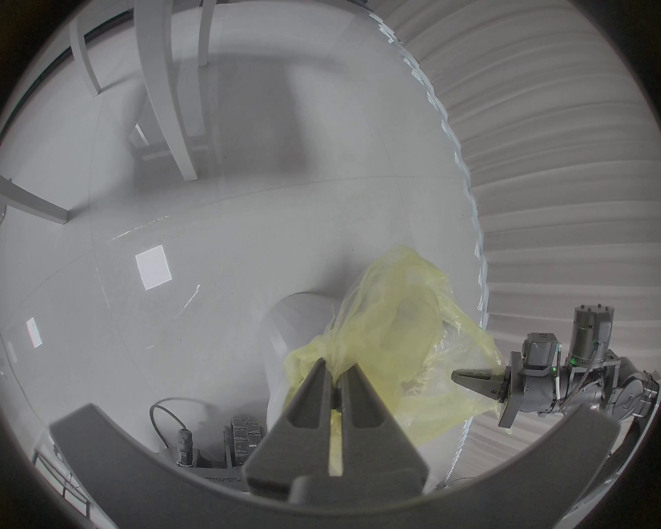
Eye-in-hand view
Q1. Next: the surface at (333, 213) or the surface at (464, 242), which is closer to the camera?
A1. The surface at (333, 213)

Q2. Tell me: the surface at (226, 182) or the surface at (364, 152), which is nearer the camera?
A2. The surface at (226, 182)

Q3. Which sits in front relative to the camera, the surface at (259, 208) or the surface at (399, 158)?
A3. The surface at (259, 208)

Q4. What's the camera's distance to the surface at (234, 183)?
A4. 31.2 cm

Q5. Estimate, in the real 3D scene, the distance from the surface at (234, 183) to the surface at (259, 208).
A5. 7.4 cm

